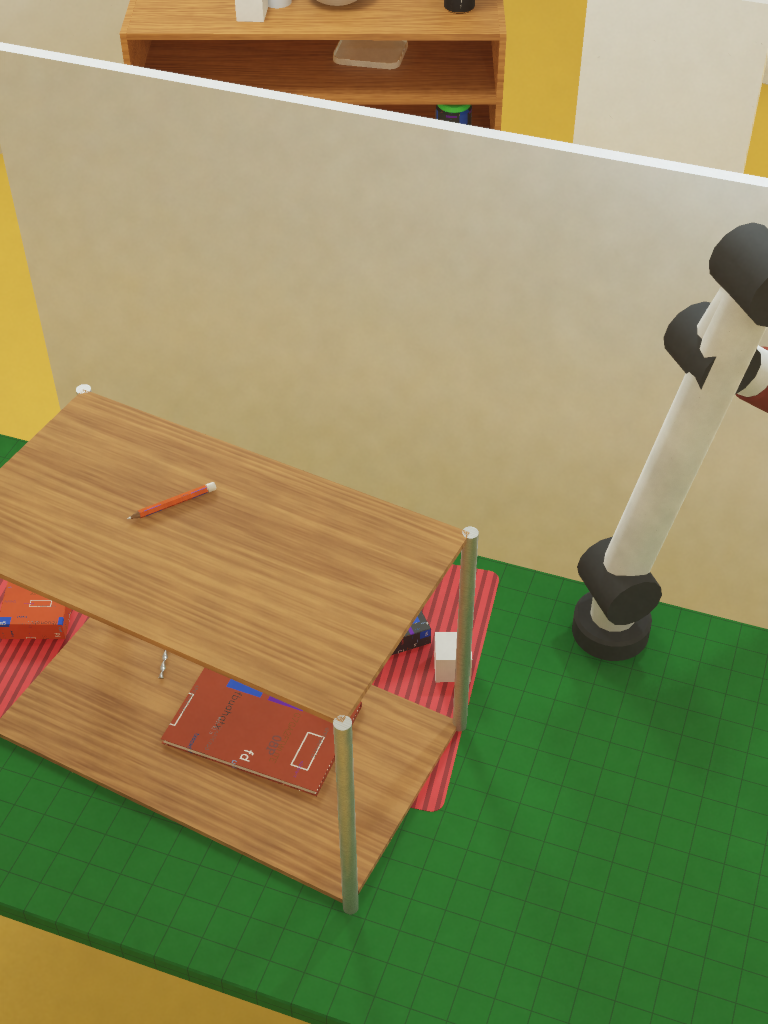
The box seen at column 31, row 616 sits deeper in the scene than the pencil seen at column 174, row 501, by 0.3 meters.
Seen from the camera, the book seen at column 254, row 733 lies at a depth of 1.6 meters.
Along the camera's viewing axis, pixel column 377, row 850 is 1.5 meters out.
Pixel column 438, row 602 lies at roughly 1.7 meters from the camera.
